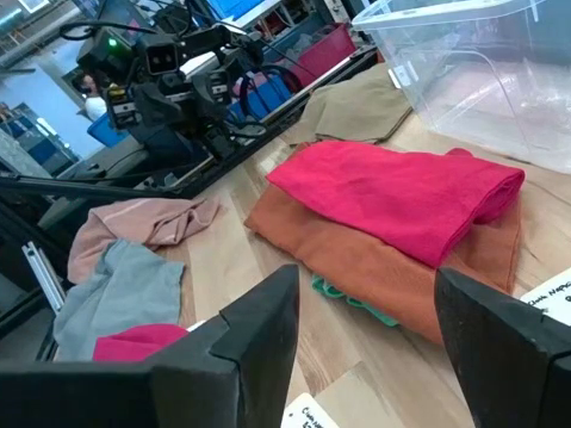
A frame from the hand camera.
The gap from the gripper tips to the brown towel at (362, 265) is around 172 millimetres.
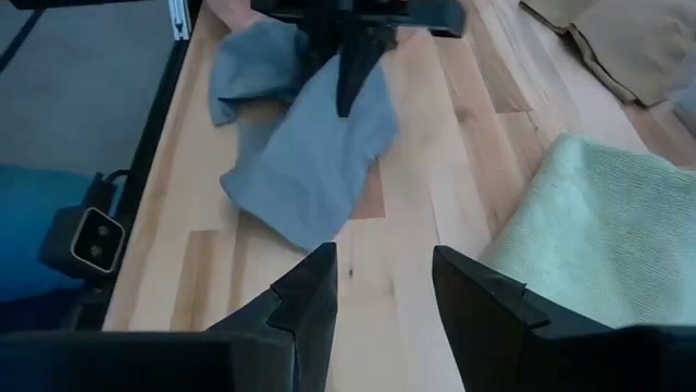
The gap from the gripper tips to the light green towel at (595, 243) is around 227 millimetres.
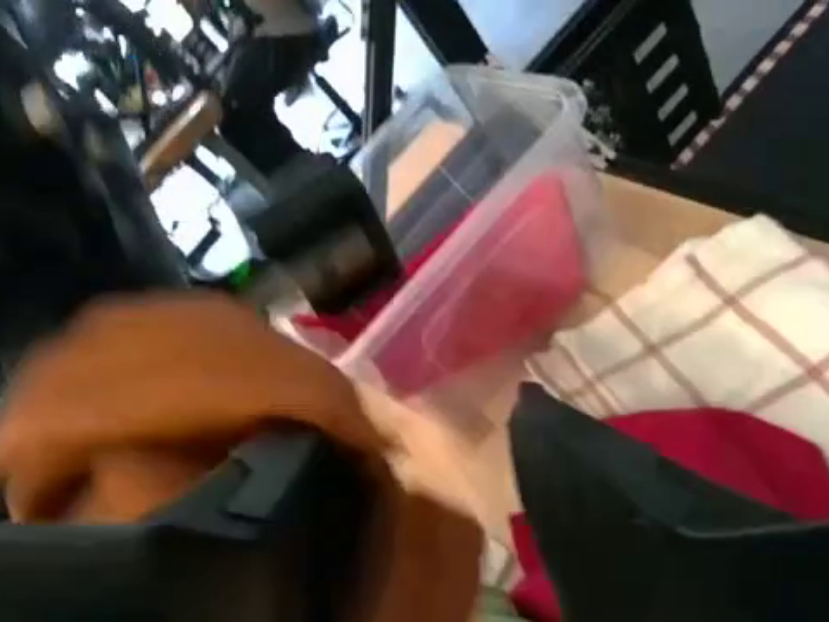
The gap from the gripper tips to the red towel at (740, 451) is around 259 millimetres.
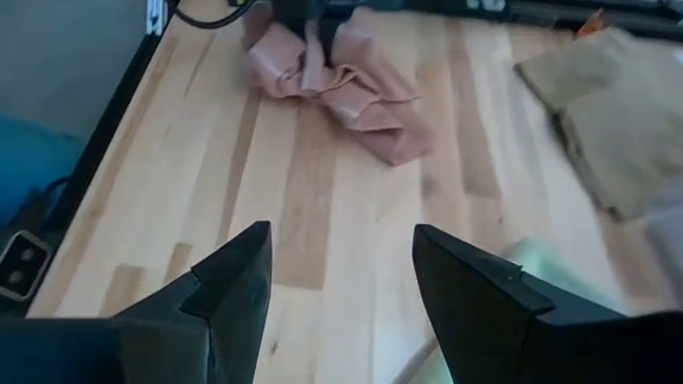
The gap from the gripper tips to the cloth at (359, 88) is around 328 millimetres.
